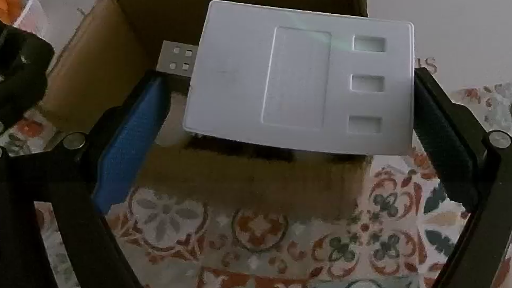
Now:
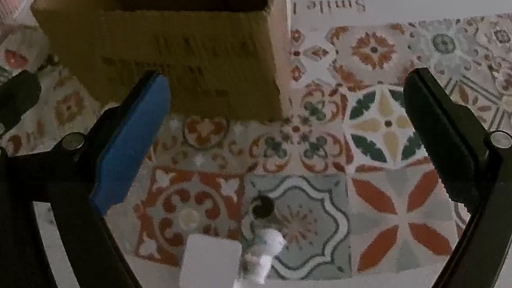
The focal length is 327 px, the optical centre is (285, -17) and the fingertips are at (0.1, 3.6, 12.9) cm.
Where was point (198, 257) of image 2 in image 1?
out of view
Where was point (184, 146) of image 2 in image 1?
[235, 247]
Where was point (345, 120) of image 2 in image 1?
[419, 214]
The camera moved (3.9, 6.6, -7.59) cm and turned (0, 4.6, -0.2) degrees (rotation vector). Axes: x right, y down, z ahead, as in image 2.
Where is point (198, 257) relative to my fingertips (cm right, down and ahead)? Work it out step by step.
Match in image 1: out of view, so can't triangulate
Estimated depth ≈ 17.7 cm
Right of the camera ≈ -6.6 cm
Down from the camera ≈ 20.8 cm
Offset = (right, down, depth) - fingertips = (-6.6, 20.8, 17.7) - (0.1, 3.6, 12.9) = (-6.7, 17.2, 4.8) cm
Would closing now pinch that exact spot? no
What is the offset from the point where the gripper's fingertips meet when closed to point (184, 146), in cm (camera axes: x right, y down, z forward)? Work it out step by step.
Match in image 1: (235, 247)
Lens distortion: too large to triangulate
Estimated depth ≈ 28.2 cm
Right of the camera ≈ -9.9 cm
Down from the camera ≈ 16.0 cm
Offset = (right, down, depth) - fingertips = (-9.9, 16.0, 28.2) - (0.1, 3.6, 12.9) = (-10.0, 12.4, 15.3) cm
Would closing now pinch that exact spot? no
